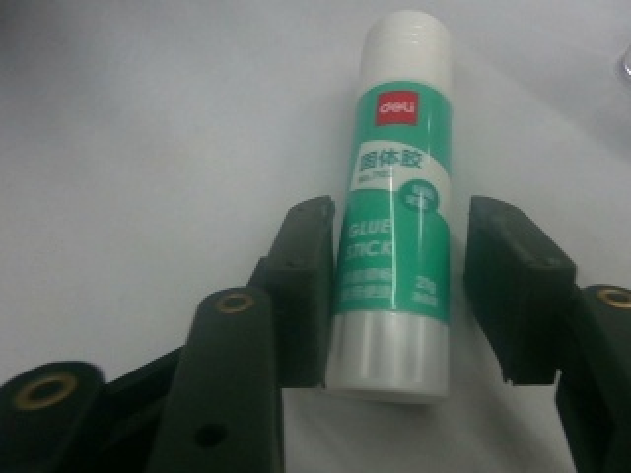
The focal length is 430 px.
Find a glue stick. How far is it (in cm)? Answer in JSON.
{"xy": [389, 337], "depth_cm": 7.6}
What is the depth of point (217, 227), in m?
0.11
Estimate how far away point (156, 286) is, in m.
0.11
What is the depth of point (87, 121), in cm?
12.8
